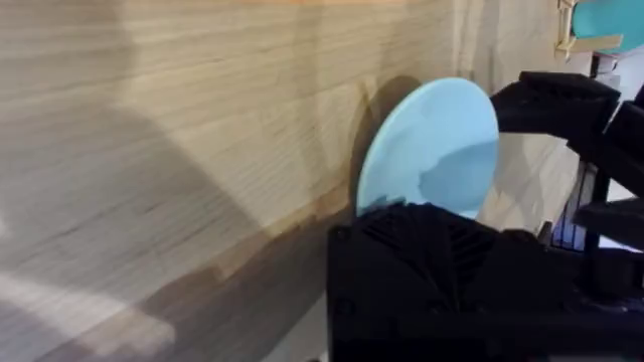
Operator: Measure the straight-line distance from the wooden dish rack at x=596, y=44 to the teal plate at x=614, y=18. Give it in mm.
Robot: Approx. 42 millimetres.
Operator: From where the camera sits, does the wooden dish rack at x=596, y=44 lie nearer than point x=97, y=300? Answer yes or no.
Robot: No.
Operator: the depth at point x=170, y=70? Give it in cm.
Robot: Approx. 10.8 centimetres.
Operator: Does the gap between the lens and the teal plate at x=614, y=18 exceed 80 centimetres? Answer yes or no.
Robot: No.
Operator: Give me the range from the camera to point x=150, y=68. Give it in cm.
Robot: Approx. 10.3 centimetres.
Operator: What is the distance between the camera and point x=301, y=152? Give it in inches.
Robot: Approx. 6.1 inches.
